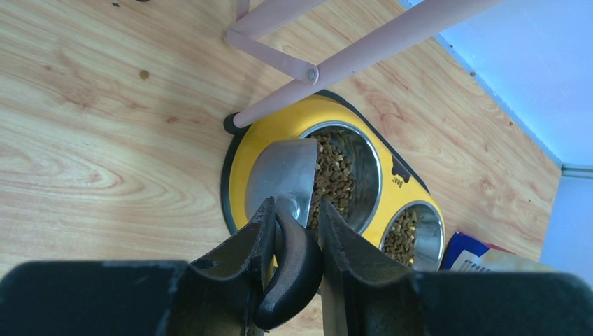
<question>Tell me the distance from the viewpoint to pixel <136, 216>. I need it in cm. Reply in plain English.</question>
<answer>Pixel <136, 216> appears at a camera distance of 26.3 cm.</answer>
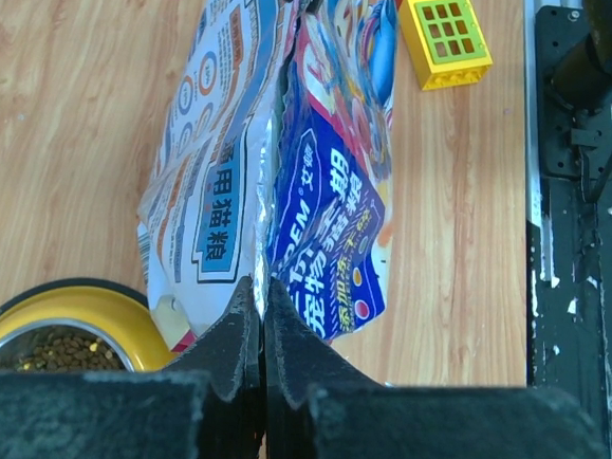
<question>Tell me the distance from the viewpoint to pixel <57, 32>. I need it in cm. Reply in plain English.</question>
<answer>Pixel <57, 32> appears at a camera distance of 46.7 cm.</answer>
